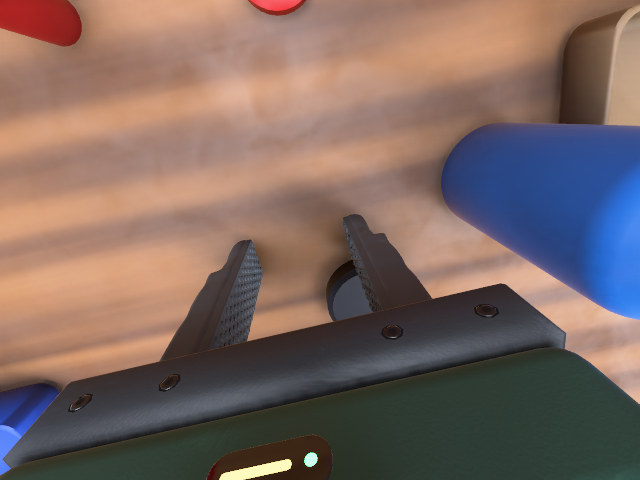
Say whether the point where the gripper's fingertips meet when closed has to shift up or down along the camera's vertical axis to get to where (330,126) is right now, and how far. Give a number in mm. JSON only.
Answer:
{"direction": "up", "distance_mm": 63}

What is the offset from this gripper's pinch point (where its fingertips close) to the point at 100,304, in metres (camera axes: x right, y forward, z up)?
(-0.125, 0.006, -0.036)

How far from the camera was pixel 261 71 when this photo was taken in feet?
0.493

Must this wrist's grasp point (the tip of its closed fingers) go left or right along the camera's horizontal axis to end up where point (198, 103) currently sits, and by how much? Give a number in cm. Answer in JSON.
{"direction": "left", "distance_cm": 5.0}

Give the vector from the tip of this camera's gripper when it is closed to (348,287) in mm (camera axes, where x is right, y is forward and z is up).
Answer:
(28, -5, -24)

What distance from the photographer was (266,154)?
0.165 metres

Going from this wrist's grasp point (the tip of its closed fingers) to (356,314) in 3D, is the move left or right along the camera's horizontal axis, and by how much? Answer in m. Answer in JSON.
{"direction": "right", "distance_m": 0.033}

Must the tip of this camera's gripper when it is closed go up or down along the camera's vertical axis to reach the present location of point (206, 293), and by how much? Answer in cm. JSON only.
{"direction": "down", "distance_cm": 1.9}

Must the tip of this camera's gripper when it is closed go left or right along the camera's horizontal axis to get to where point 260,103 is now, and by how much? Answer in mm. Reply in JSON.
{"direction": "left", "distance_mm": 19}

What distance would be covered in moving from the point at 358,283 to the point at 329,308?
0.080ft

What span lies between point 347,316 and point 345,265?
3.1 cm

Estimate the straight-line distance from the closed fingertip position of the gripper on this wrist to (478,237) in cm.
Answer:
10.9

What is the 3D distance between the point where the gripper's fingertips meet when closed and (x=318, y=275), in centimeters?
2.3

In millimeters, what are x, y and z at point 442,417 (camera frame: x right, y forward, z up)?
(19, 47, -27)

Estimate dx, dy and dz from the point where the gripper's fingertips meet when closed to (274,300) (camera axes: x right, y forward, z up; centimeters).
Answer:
(-1.8, 1.3, -3.5)

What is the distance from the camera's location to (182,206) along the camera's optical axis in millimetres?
172

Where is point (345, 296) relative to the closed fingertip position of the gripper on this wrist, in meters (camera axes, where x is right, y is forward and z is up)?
(0.026, -0.002, -0.030)

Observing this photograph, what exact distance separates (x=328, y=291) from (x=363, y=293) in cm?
2.1

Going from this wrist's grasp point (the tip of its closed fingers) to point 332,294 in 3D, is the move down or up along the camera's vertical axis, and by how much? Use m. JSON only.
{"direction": "down", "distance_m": 0.029}

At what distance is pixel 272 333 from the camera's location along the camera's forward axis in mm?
208
